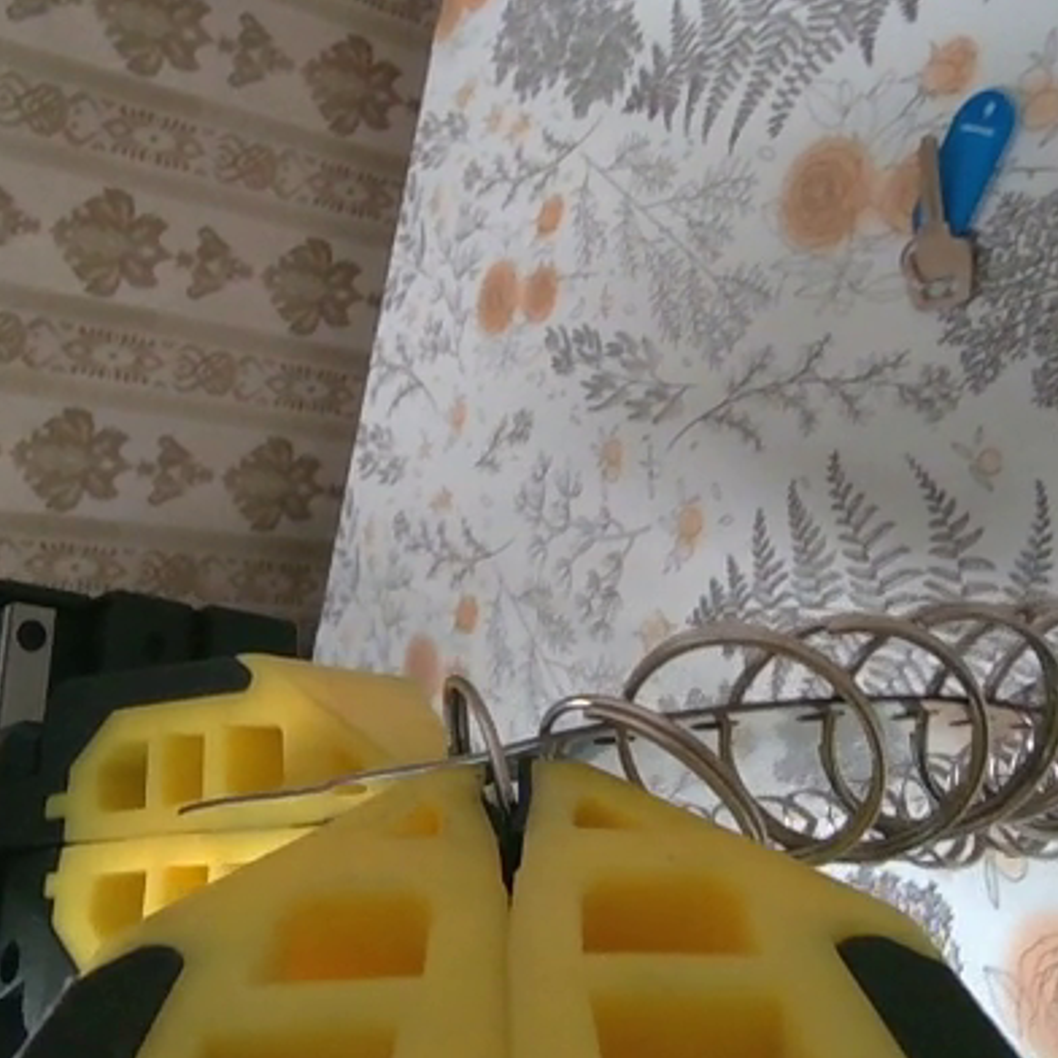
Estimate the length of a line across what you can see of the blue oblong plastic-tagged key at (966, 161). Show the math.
Actual size ~ 3.9 cm
Opposite edges: (944, 214), (998, 90)
Size in the image = sqrt((998 - 944)**2 + (214 - 90)**2) = 135 px
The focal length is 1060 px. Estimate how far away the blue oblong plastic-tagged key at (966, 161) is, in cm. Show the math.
Distance = focal length * actual size / size in the image = 1060 * 3.9 / 135 = 30.6 cm
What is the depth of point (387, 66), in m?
0.74
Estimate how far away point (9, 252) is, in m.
0.64
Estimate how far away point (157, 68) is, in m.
0.67
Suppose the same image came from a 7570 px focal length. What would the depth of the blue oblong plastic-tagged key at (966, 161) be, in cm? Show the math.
Distance = focal length * actual size / size in the image = 7570 * 3.9 / 135 = 218.7 cm
